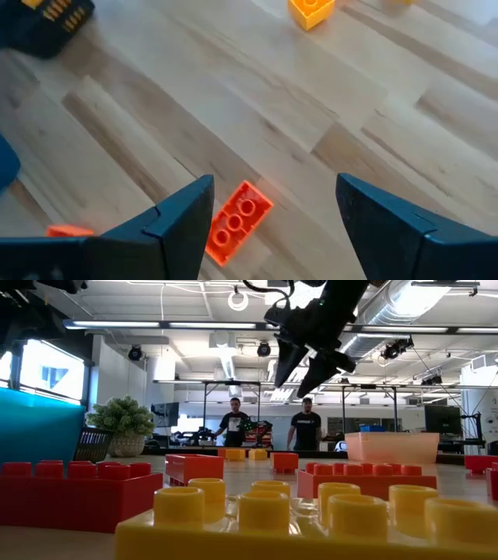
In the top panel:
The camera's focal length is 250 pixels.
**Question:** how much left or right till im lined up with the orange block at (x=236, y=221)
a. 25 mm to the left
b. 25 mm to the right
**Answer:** a.

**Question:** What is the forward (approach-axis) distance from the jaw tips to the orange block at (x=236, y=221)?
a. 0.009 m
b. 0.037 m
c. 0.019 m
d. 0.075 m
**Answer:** d.

